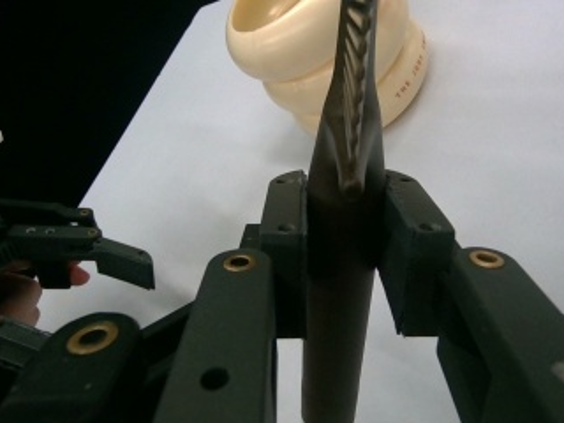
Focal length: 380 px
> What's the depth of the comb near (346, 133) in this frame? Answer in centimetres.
8.5cm
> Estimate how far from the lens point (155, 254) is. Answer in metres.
0.360m
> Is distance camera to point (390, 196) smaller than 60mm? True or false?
false
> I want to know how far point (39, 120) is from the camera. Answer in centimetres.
79.8cm
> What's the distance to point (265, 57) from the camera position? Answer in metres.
0.205m
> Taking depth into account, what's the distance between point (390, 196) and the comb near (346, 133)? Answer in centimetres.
1.9cm
